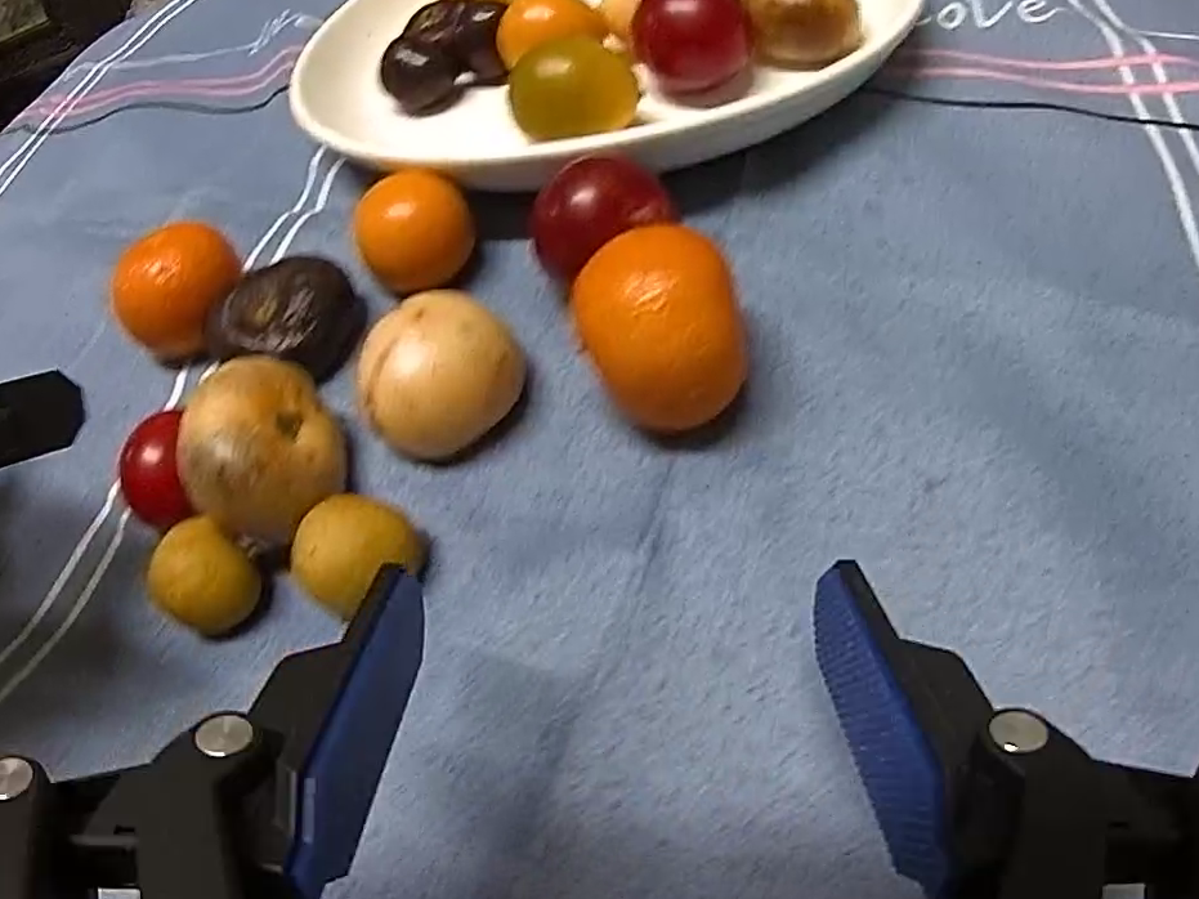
| the orange at 658,318 aperture needed | 3 cm. |
| the orange at 658,318 distance to camera | 16 cm. |
